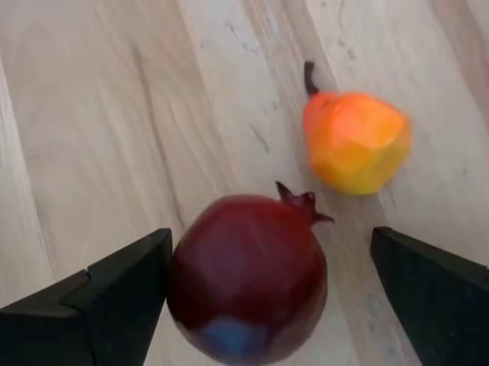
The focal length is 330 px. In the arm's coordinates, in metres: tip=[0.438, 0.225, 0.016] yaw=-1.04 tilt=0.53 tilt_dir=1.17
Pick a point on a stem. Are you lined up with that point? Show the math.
Stem: pixel (309, 76)
Going straight down, the gripper lands at: (271, 240)
Gap right in the picture: about 0.011 m
Gap up in the picture: about 0.058 m
Picture right, in the arm's axes = (cos(yaw), sin(yaw)) = (cos(-1.04), sin(-1.04)) = (0.506, -0.862)
Picture up, in the arm's axes = (-sin(yaw), cos(yaw)) = (0.862, 0.506)
Move = gap right * picture right + gap up * picture up = 0.011 * (0.506, -0.862) + 0.058 * (0.862, 0.506) = (0.056, 0.020) m
Goal = tip + move = (0.438, 0.225) + (0.056, 0.020) = (0.494, 0.245) m
Distance to move = sqrt(0.056^2 + 0.020^2) = 0.059 m
Lined up (within 0.02 m)? 0.059 >= 0.02, so no
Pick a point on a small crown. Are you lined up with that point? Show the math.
Small crown: pixel (303, 203)
Going straight down, the gripper lands at: (271, 240)
Gap right in the picture: about 0.009 m
Gap up in the picture: about 0.012 m
Picture right, in the arm's axes = (cos(yaw), sin(yaw)) = (cos(-1.04), sin(-1.04)) = (0.506, -0.862)
Picture up, in the arm's axes = (-sin(yaw), cos(yaw)) = (0.862, 0.506)
Move = gap right * picture right + gap up * picture up = 0.009 * (0.506, -0.862) + 0.012 * (0.862, 0.506) = (0.015, -0.002) m
Goal = tip + move = (0.438, 0.225) + (0.015, -0.002) = (0.453, 0.223) m
Distance to move = sqrt(0.015^2 + (-0.002)^2) = 0.015 m
Lined up (within 0.02 m)? 0.015 < 0.02, so yes
